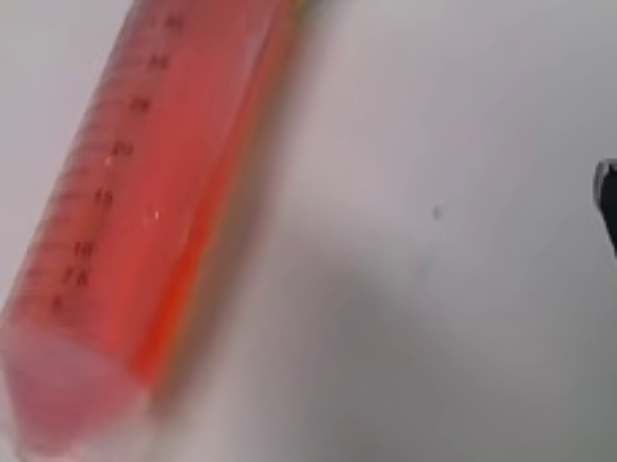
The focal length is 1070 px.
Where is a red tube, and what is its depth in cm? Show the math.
Position in the image: (143, 165)
Edge pixels: (76, 141), (228, 201)
Size in the image = sqrt((228 - 76)^2 + (201 - 141)^2) = 163 px
Physical size ≈ 2.8 cm
Depth = focal length * physical size / size in the image = 1070 * 2.8 / 163 = 18.4 cm
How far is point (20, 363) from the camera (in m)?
0.168
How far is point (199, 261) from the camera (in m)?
0.180
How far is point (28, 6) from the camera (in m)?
0.231
